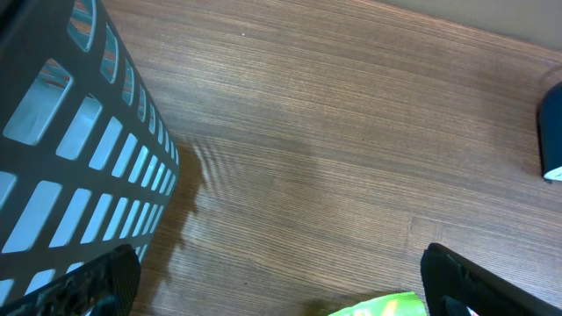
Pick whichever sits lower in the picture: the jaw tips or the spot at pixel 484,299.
The spot at pixel 484,299.

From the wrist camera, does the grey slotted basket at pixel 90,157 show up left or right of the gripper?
Left.

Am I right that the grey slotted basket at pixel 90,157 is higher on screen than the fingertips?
Yes.

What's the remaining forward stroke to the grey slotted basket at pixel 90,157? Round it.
5 cm.

